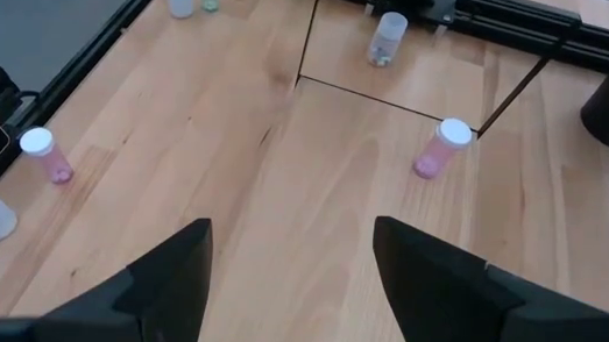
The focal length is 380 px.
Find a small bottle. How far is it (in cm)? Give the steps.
Position in the image: (394, 22)
Opposite edges: (375, 65), (398, 13)
Apparent span = sqrt((398 - 375)^2 + (65 - 13)^2) = 57 px
Actual span ≈ 6.8 cm
Depth = focal length * actual span / apparent span = 380 * 6.8 / 57 = 45.3 cm
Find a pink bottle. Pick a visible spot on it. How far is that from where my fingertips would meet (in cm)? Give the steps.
Where the fingertips would meet: at (302, 235), depth ≈ 10.9 cm
Pink bottle: at (453, 137), depth ≈ 30.9 cm
Forward = object depth - fingertip depth = 30.9 - 10.9 = 20.0 cm
Right of the fingertips ≈ 14.5 cm
Down from the fingertips ≈ -4.6 cm
Total distance = sqrt(forward^2 + right^2 + down^2) = sqrt(20.0^2 + 14.5^2 + (-4.6)^2) = 25.1 cm
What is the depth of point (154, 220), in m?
0.364
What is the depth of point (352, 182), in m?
0.351
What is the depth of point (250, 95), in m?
0.457
